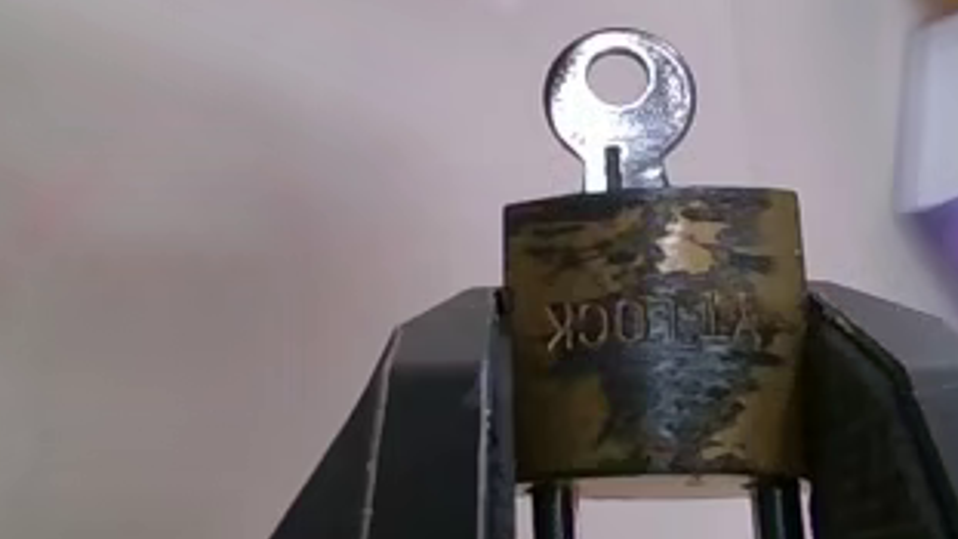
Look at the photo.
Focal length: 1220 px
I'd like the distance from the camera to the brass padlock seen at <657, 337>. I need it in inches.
3.5 in
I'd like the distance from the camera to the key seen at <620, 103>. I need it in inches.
3.9 in
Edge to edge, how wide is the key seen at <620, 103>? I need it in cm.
1.2 cm
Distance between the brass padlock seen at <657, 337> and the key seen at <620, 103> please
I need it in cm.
2.1 cm
